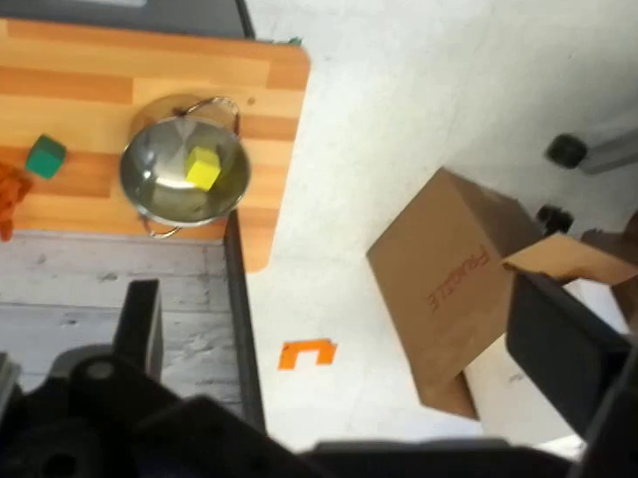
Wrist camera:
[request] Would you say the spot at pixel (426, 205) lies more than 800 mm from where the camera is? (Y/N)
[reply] Y.
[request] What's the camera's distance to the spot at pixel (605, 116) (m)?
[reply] 1.448 m.
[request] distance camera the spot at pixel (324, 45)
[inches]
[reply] 48.9 in.
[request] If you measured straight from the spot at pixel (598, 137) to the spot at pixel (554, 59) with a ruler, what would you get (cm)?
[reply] 23.8 cm.
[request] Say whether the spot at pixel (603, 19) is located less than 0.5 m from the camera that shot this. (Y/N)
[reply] N.
